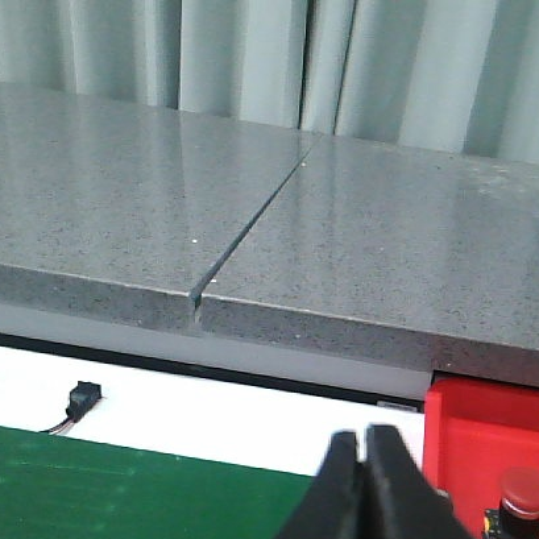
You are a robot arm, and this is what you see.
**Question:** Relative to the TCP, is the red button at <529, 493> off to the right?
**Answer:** Yes.

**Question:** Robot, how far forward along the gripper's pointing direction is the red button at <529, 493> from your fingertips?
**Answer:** The red button at <529, 493>: 25.9 centimeters.

